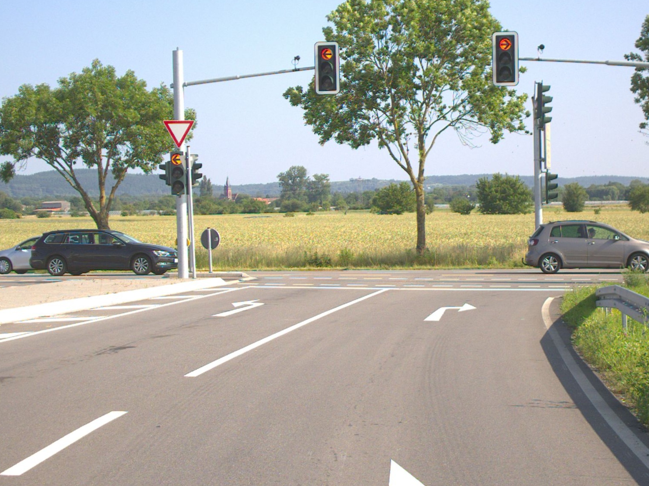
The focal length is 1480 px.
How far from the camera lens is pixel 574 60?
120ft

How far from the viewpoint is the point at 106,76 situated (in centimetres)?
6456

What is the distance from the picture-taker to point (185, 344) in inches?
754

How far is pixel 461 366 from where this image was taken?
641 inches

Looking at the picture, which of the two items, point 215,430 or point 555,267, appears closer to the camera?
point 215,430

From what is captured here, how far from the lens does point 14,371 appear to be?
15205mm

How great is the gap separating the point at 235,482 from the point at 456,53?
5536 centimetres

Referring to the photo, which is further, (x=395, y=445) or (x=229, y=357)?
(x=229, y=357)

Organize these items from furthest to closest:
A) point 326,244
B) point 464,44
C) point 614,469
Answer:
point 326,244
point 464,44
point 614,469

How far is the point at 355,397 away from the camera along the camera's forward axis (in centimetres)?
1324

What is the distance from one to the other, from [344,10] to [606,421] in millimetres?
50338

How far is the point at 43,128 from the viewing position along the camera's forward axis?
65.5m

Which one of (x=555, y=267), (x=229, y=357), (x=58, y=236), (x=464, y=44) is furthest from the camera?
(x=464, y=44)

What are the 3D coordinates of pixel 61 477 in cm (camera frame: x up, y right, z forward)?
(-138, -156, 877)

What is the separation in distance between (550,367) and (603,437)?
5.61 meters

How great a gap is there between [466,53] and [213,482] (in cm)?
5767

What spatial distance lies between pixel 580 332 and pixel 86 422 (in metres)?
11.8

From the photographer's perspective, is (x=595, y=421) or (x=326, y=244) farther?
(x=326, y=244)

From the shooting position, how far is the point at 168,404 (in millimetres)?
12456

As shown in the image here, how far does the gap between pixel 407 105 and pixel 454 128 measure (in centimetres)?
252

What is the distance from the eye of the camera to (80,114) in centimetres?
6428

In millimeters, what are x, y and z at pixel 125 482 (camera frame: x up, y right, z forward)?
(-1387, -1157, 8607)

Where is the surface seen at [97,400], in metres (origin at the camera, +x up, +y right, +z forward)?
(-1.34, -1.94, 12.68)
